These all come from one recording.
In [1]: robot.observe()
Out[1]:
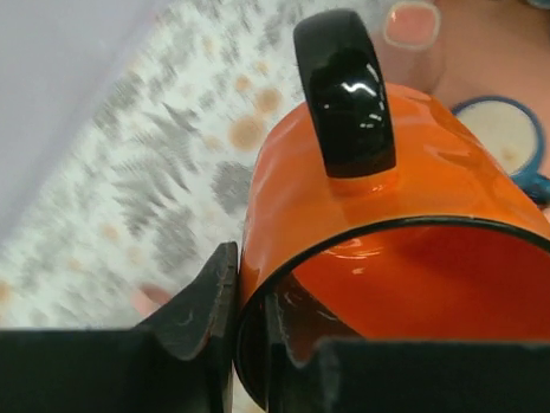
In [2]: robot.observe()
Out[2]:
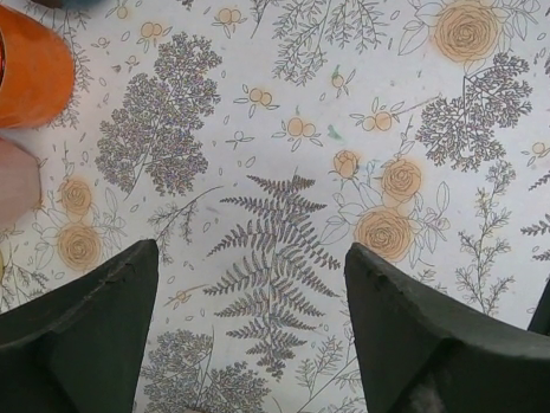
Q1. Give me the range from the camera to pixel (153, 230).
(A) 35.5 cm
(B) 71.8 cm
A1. A

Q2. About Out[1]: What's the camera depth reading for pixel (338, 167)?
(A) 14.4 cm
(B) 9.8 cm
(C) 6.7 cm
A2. B

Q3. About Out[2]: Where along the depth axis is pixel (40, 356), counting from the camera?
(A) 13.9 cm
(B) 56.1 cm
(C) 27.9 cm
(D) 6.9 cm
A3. D

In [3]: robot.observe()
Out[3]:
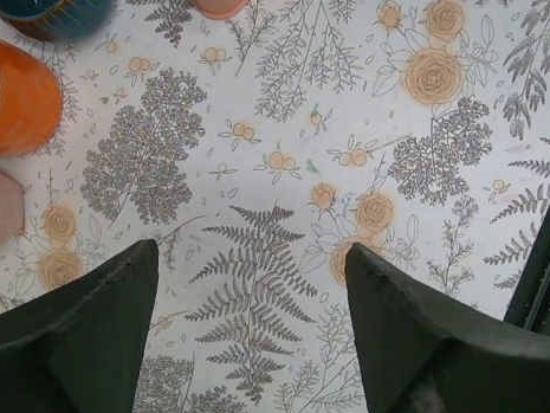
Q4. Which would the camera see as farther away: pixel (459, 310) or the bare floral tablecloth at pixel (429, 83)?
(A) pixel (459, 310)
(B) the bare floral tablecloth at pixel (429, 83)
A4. B

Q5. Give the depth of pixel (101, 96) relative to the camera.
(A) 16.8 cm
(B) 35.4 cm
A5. B

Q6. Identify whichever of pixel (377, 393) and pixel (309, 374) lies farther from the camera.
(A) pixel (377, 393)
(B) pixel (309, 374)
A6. B

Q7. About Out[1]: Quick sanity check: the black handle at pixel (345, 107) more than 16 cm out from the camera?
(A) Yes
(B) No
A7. B

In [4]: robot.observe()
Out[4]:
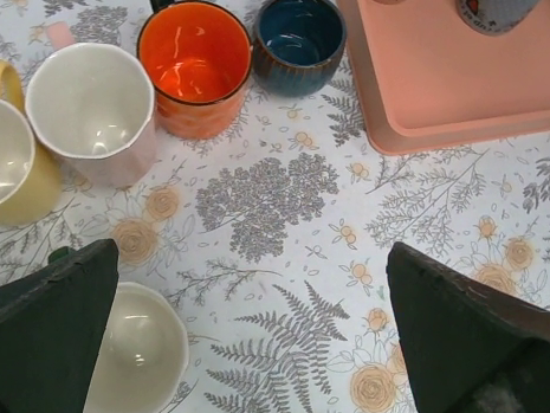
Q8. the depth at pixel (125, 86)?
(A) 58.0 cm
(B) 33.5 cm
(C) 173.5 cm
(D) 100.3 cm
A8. B

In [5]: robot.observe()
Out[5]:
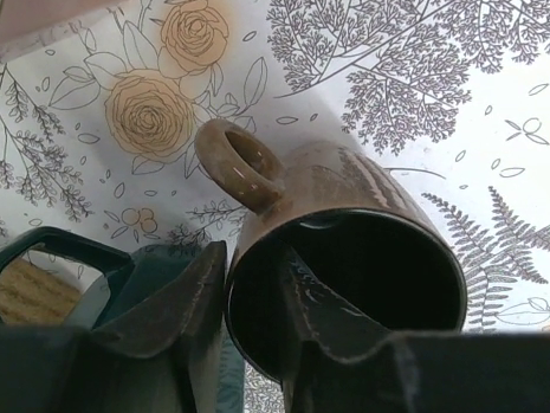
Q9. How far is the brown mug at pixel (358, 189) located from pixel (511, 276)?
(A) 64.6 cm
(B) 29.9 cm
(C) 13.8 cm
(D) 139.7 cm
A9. C

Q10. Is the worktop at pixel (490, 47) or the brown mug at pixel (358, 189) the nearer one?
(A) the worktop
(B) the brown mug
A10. B

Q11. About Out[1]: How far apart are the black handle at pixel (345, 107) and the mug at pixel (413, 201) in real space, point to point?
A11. 2.5 cm

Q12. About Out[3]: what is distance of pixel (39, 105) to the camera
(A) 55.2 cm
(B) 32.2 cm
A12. B

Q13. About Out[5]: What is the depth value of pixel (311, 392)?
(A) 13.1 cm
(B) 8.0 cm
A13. B

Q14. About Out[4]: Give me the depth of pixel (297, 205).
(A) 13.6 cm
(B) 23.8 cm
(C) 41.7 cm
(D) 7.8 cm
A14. C

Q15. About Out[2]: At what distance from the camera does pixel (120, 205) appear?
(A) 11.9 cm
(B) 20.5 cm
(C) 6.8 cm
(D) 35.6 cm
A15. D

